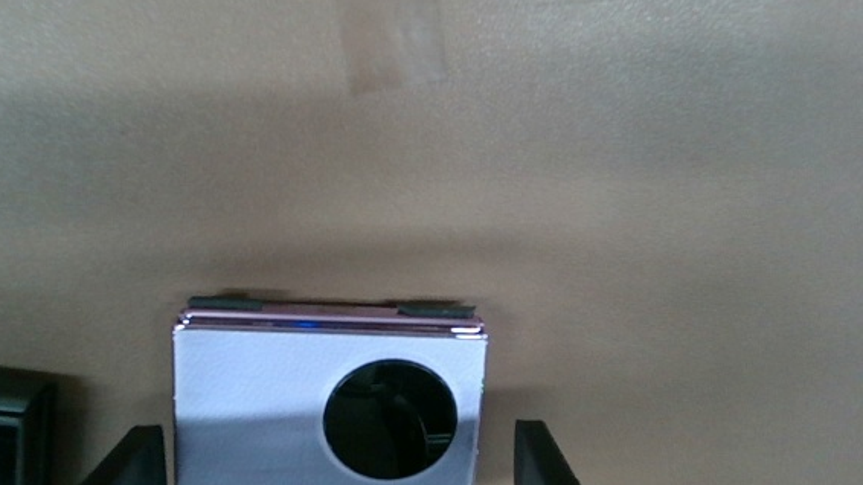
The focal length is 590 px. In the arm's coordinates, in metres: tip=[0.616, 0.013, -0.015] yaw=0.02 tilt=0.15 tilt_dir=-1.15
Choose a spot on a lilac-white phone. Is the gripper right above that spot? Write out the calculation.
Lilac-white phone: pixel (331, 449)
Spot straight below the gripper: (342, 434)
Gap right in the image ≈ -0.002 m
Gap up in the image ≈ 0.010 m, ignoring height (the point only appears below the landing spot because of the viewpoint)
Image right, in the arm's axes = (cos(yaw), sin(yaw)) = (cos(0.02), sin(0.02)) = (1.000, 0.020)
Image up, in the arm's axes = (-sin(yaw), cos(yaw)) = (-0.020, 1.000)
Move = gap right × image right + gap up × image up = -0.002 × (1.000, 0.020) + 0.010 × (-0.020, 1.000) = (-0.002, 0.010) m
New position = tip + move = (0.616, 0.013) + (-0.002, 0.010) = (0.614, 0.023) m
Distance to move = √((-0.002)² + 0.010²) = 0.010 m
Lined up (within 0.02 m)? 0.010 < 0.02, so yes
